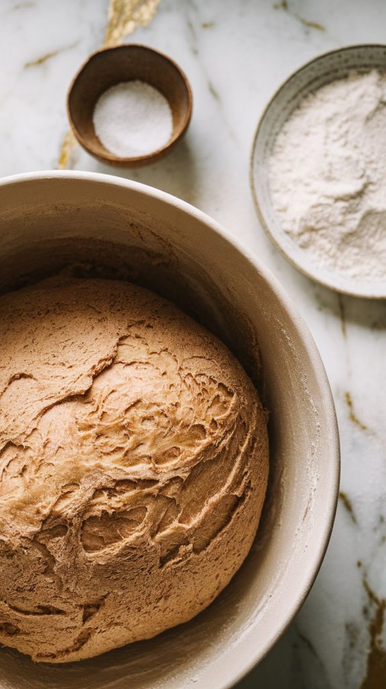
How wide should I open the fingers to get around the small wooden bowl at pixel <116, 74> (mm)?
Answer: 69 mm wide.
how far away is the small wooden bowl at pixel <116, 74> from the camera in this shot
I need it in mm.
Answer: The camera is 440 mm from the small wooden bowl at pixel <116, 74>.
